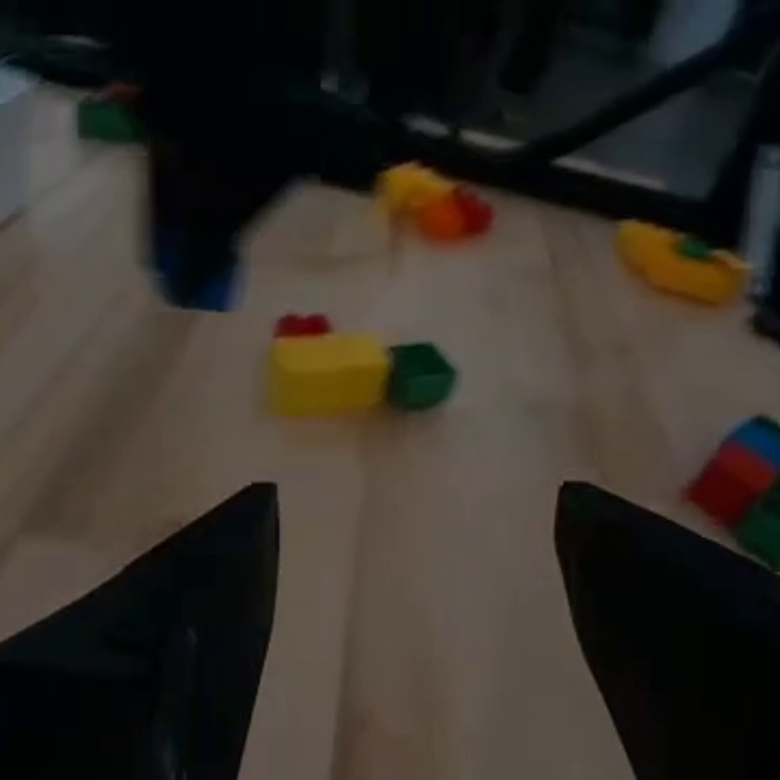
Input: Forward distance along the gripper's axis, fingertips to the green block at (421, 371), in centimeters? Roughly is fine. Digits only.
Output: 28
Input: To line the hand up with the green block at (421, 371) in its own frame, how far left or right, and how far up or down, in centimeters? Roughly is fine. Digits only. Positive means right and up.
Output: 2, -7
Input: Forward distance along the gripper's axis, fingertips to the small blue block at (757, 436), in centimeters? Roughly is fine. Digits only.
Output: 27
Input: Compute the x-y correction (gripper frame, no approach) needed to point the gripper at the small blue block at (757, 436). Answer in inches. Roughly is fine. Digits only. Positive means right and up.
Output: 9, -4
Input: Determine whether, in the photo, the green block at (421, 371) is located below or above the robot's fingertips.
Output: above
